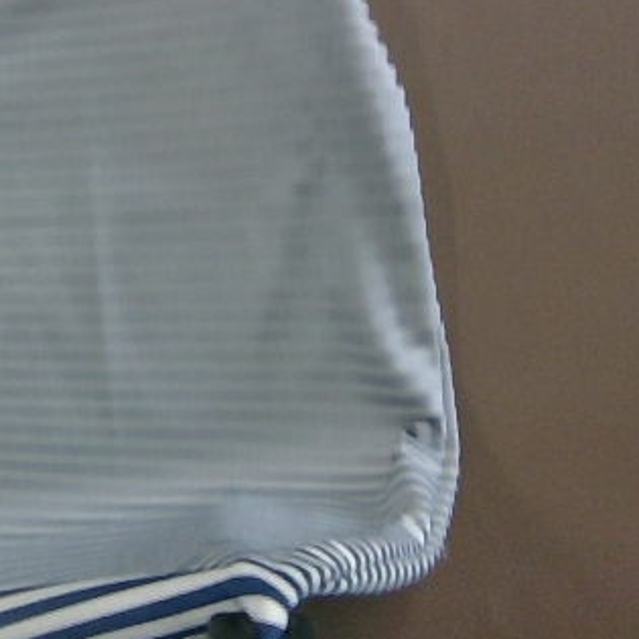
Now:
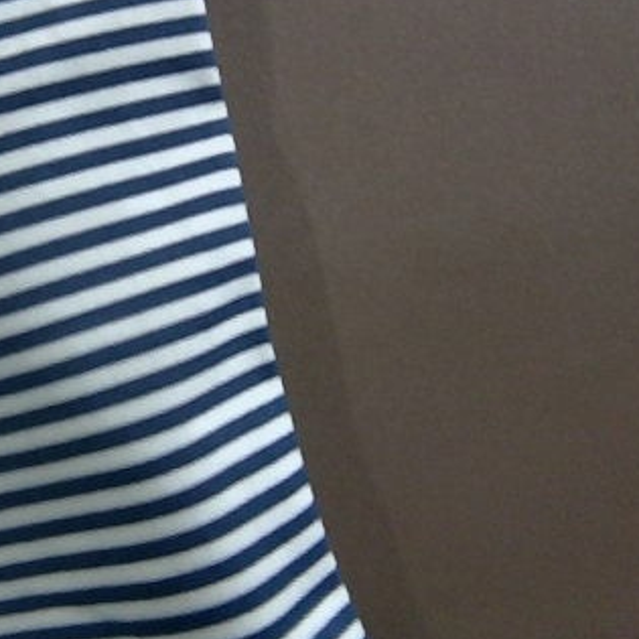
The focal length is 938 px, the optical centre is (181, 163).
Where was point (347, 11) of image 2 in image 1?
out of view
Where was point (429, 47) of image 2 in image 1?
out of view
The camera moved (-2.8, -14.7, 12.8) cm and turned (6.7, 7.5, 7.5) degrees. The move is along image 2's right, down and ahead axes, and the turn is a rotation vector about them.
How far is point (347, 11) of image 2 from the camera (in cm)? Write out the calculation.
In image 1: out of view, so can't triangulate
Depth: about 17.2 cm
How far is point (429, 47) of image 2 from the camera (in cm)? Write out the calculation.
In image 1: out of view, so can't triangulate
Depth: about 17.1 cm
